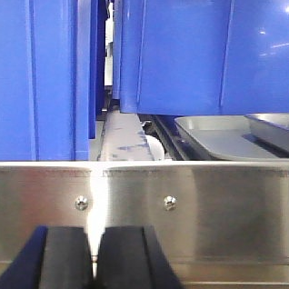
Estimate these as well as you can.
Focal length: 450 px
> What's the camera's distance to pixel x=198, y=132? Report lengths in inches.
19.9
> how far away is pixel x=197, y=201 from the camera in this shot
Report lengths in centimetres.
29.3
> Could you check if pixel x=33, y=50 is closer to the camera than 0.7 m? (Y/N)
Y
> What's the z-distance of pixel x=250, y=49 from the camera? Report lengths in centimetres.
55.1
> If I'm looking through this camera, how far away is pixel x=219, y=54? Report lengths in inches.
21.6
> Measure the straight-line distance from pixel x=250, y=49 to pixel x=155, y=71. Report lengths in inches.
4.5
